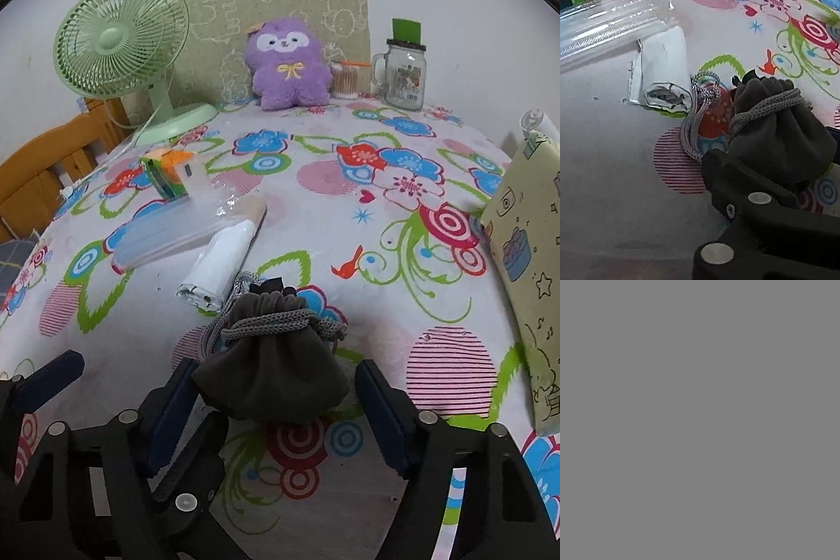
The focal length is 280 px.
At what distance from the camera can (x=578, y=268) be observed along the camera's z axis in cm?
9.9

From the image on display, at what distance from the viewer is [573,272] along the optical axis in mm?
98

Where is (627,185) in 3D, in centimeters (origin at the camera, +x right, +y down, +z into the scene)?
(-3.3, 2.2, 12.5)

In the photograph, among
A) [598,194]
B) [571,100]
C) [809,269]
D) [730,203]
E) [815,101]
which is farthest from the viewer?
[815,101]

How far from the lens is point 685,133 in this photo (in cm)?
14.8

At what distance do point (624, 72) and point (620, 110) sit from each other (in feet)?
0.10

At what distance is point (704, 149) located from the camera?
0.15 metres

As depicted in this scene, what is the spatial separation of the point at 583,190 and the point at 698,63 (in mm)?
113

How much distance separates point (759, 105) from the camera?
0.12 m

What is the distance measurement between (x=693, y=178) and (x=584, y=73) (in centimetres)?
9.3

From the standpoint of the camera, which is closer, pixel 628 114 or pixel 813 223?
pixel 813 223

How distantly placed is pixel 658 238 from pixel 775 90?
8.6 cm

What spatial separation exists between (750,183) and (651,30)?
0.409 feet

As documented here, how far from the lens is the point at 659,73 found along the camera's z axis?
14.6 cm

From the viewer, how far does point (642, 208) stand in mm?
121

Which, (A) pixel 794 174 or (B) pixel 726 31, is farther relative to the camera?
(B) pixel 726 31

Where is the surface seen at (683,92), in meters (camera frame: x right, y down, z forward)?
(-0.008, -0.025, 0.146)

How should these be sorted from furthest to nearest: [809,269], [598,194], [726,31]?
[726,31]
[598,194]
[809,269]

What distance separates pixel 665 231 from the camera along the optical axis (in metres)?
0.12

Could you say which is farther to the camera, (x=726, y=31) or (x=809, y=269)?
(x=726, y=31)

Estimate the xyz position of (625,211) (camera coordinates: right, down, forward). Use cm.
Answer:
(-3.2, 3.3, 11.9)

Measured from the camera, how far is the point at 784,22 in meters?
0.24

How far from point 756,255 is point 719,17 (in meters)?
0.21
